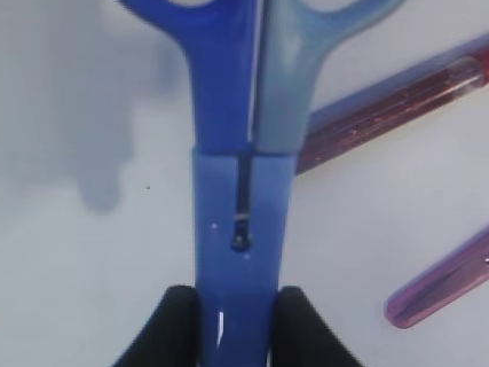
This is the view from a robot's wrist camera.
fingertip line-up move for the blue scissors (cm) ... 0.1 right / 4.2 up
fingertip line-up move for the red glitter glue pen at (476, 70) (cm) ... 9.4 right / 3.3 up
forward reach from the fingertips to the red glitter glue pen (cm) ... 11.7
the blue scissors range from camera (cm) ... 9.6
